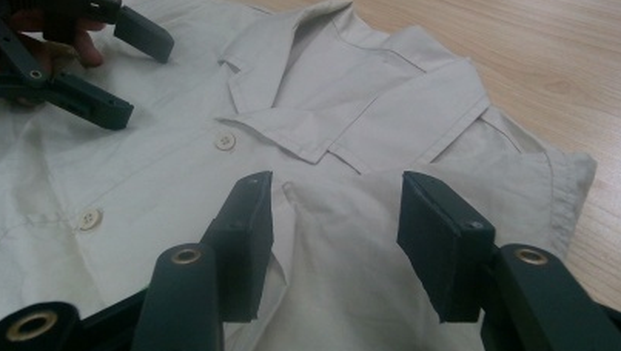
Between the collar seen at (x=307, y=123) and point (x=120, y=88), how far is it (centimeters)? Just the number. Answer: 14.4
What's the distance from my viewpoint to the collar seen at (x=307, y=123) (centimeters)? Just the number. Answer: 18.6
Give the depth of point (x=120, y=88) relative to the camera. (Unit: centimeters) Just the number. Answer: 23.4
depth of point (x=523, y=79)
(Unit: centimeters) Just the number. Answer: 20.5
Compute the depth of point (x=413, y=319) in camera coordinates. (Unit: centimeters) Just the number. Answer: 9.4
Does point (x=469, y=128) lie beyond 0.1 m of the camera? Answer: Yes.
